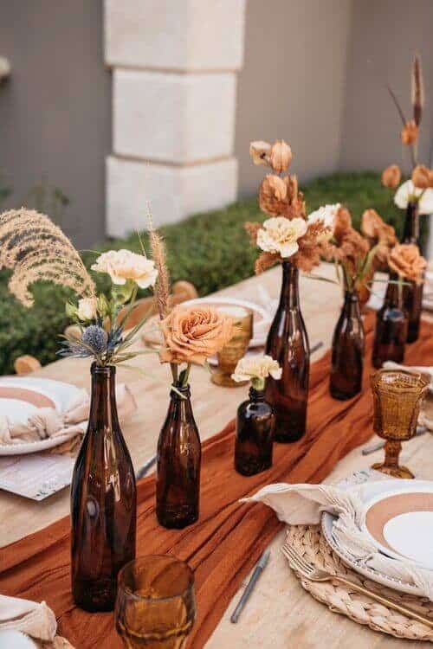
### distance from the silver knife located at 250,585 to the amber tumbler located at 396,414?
0.37m

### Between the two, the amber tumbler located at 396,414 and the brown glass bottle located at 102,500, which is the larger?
the brown glass bottle

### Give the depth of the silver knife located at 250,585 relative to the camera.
1.68m

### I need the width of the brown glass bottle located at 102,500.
0.08m

